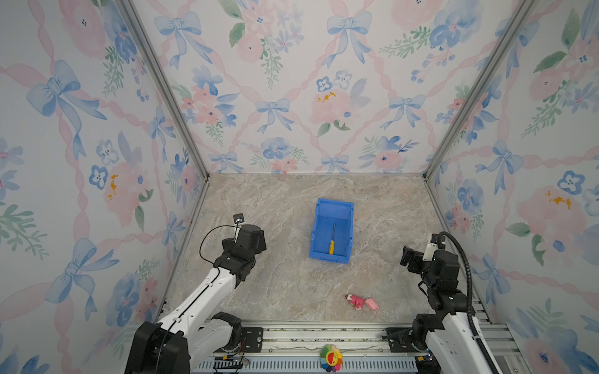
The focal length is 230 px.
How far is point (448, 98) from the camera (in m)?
0.940
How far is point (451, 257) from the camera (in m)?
0.626
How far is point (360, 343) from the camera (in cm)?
75.7
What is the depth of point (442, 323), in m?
0.580
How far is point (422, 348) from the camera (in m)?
0.712
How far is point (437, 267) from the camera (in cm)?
62.9
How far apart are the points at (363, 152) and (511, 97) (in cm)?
55.9
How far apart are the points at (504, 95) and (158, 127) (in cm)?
123.8
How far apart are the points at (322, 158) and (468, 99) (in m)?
0.641
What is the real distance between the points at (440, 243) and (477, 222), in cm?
36.5
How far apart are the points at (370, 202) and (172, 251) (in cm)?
90.7
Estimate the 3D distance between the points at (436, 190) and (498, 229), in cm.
40.6
